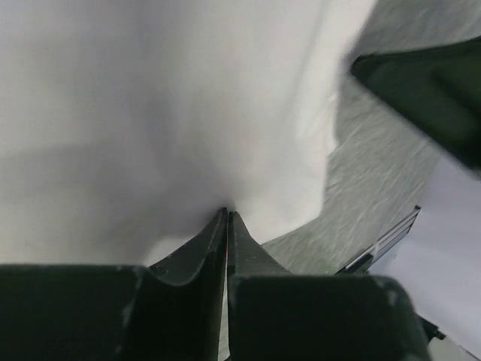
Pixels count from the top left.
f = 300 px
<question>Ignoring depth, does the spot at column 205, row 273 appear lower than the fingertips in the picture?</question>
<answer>yes</answer>
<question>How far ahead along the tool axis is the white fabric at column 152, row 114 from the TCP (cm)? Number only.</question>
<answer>2.1</answer>
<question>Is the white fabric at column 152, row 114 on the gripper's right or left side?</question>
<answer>left</answer>
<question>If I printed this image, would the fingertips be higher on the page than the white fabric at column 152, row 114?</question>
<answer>no</answer>
